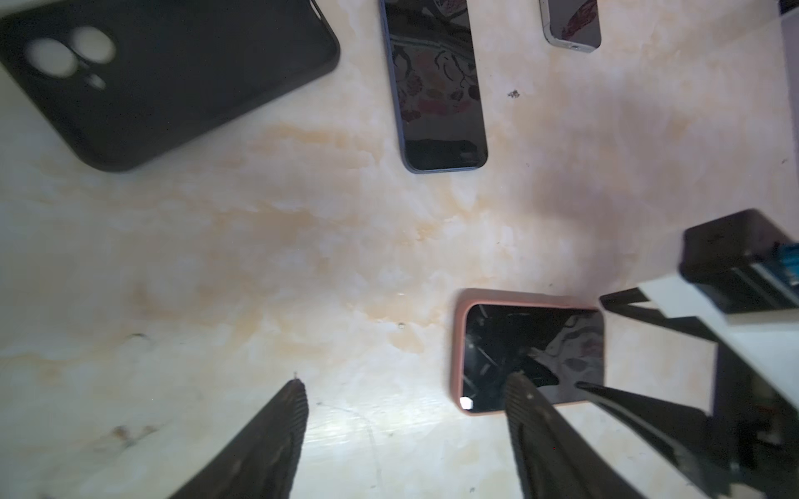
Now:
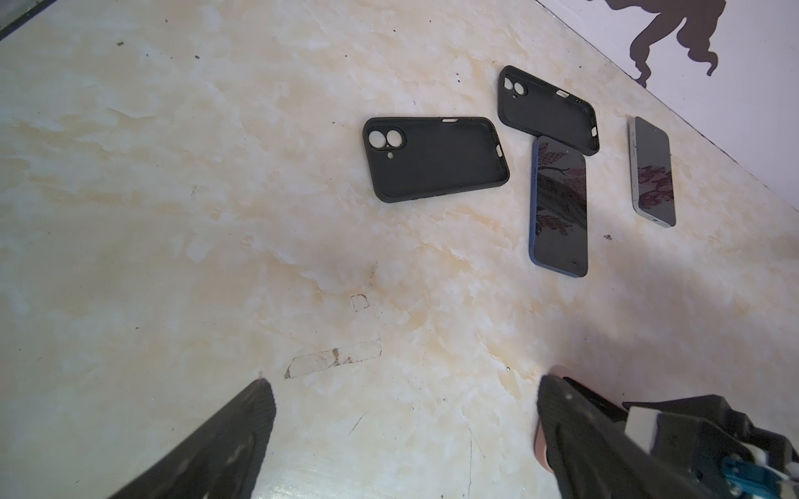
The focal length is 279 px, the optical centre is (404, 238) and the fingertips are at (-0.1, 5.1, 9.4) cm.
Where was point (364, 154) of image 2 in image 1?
[28, 96]
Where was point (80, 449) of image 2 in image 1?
out of view
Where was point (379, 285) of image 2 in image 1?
[161, 308]
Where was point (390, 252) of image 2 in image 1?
[163, 250]
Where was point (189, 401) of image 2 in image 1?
out of view
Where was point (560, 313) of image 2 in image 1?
[461, 225]
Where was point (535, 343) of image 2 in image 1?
[433, 277]
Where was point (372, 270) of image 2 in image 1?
[141, 291]
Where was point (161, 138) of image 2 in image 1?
out of view
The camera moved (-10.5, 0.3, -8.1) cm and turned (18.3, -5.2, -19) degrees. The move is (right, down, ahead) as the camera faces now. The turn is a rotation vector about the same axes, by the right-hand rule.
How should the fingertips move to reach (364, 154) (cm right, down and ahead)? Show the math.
Match in image 1: (28, 96)
Lens distortion: small
Corrected for the turn = (28, 96) rotated by (-18.3, 5.2, 19) degrees = (173, 119)
Shift in x = 173 - 364 = -191 px
Pixels from centre = 173 - 404 = -231 px
Depth = (focal length * move right - pixels from centre * move ahead) / shift = (279 * (-10.5) - (-231) * (-8.1)) / (-191) = (-2929.5 - 1871.1) / (-191) = -4800.6 / (-191) = 25.1 cm
Right of the camera: about -3.6 cm
Down from the camera: about -7.0 cm
Offset = (right, down, depth) - fingertips = (-3.6, -7.0, 25.1) - (-0.1, 5.1, 9.4) = (-3.5, -12.1, 15.7) cm
Would closing now pinch that exact spot? no
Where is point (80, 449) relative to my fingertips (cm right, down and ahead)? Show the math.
Match in image 1: out of view, so can't triangulate
Depth by eye: about 15.0 cm
Right of the camera: about -17.4 cm
Down from the camera: about 10.6 cm
Offset = (right, down, depth) - fingertips = (-17.4, 10.6, 15.0) - (-0.1, 5.1, 9.4) = (-17.3, 5.5, 5.6) cm
Would closing now pinch that exact spot? no
